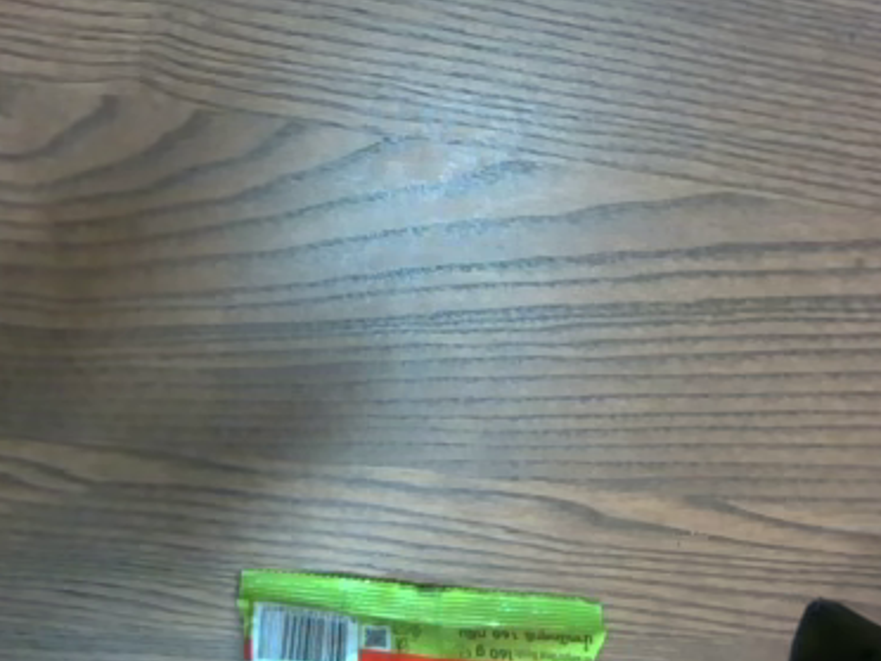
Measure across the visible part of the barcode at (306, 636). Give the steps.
Actual size ≈ 3.9 cm
Opposite edges: (254, 634), (356, 639)
Apparent size = √((356 − 254)² + (639 − 634)²) = 102 px
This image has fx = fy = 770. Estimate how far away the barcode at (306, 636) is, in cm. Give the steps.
Depth = focal length × actual size / apparent size = 770 × 3.9 / 102 = 29.4 cm
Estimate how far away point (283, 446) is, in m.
0.281
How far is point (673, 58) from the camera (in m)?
0.275
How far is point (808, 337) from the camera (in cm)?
30.0
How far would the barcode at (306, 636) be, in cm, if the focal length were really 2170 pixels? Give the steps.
Depth = focal length × actual size / apparent size = 2170 × 3.9 / 102 = 83.0 cm
